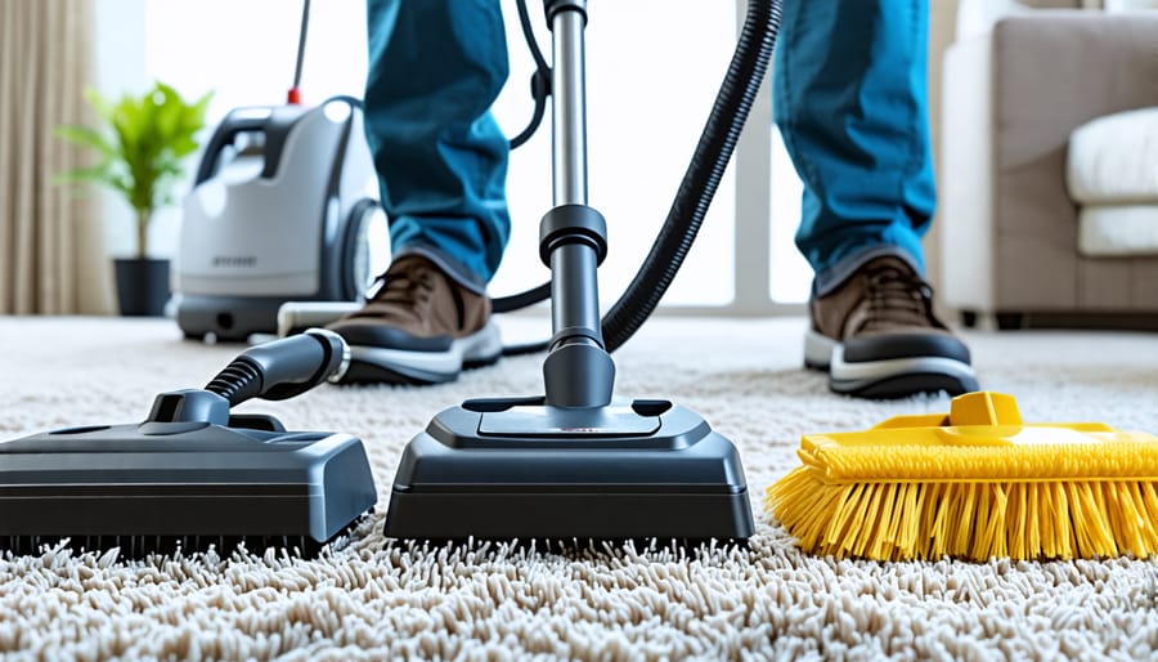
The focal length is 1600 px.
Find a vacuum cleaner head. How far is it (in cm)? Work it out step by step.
Location: (569, 475)
Edges: (396, 475), (741, 475)
Size in pixels = 741 - 396 = 345 px
Physical size ≈ 25.5 cm
Depth = focal length * physical size / size in pixels = 1600 * 25.5 / 345 = 118.3 cm
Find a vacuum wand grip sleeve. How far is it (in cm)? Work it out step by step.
Location: (282, 367)
Edges: (206, 389), (348, 347)
Size in pixels = sqrt((348 - 206)^2 + (389 - 347)^2) = 148 px
Physical size ≈ 12.8 cm
Depth = focal length * physical size / size in pixels = 1600 * 12.8 / 148 = 138.4 cm
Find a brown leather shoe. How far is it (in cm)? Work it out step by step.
Location: (885, 336)
Edges: (809, 302), (975, 379)
Size in pixels = sqrt((975 - 809)^2 + (379 - 302)^2) = 183 px
Physical size ≈ 22.2 cm
Depth = focal length * physical size / size in pixels = 1600 * 22.2 / 183 = 194.1 cm
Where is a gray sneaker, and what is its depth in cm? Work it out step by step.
Location: (418, 329)
Edges: (327, 327), (489, 317)
Size in pixels = sqrt((489 - 327)^2 + (327 - 317)^2) = 162 px
Physical size ≈ 21.1 cm
Depth = focal length * physical size / size in pixels = 1600 * 21.1 / 162 = 208.4 cm
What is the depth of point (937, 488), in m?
1.213
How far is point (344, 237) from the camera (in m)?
2.994
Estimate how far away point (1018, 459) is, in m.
1.201
